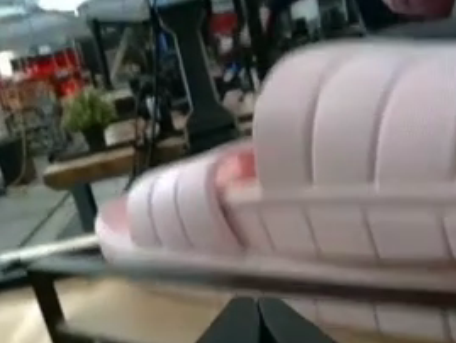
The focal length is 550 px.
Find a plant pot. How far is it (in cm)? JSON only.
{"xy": [95, 133], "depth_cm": 205.7}
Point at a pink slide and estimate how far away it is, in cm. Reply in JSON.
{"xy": [434, 162], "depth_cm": 14.5}
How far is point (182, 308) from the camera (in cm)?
25.4
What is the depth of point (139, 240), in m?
0.270
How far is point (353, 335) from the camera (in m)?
0.201
